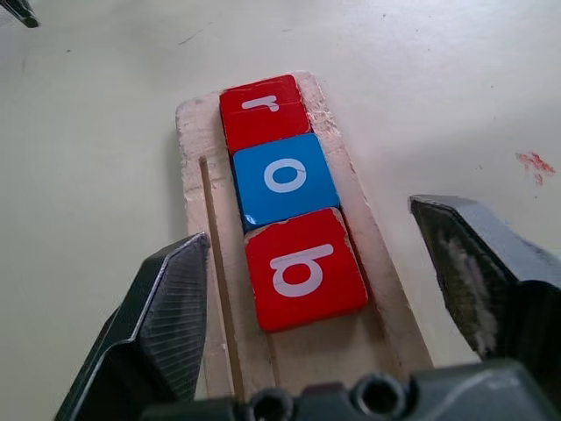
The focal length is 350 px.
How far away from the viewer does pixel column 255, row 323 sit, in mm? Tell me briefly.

It's roughly 104 mm from the lens.

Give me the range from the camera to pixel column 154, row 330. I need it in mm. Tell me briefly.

Approximately 66 mm.

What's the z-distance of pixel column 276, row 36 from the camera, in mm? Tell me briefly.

Somewhere near 170 mm.

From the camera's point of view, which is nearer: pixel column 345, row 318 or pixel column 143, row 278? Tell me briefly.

Pixel column 143, row 278 is nearer.

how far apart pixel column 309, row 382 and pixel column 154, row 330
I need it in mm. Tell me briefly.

It's about 52 mm.

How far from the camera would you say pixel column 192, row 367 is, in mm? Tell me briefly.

77 mm or so.

